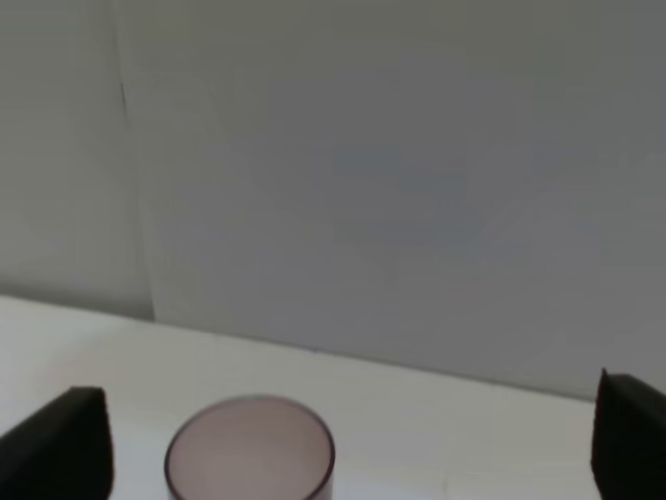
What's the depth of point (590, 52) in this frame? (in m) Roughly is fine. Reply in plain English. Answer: The range from the camera to point (590, 52) is 0.37 m.
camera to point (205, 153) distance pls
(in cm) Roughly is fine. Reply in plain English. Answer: Measured from the camera, point (205, 153) is 49 cm away.
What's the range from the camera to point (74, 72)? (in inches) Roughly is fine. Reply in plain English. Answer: From the lens, point (74, 72) is about 20 in away.
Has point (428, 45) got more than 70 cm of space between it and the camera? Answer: no
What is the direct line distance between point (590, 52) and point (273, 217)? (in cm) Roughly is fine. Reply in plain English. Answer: The vector from point (590, 52) to point (273, 217) has a length of 25 cm.
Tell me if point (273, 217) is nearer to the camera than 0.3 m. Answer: no
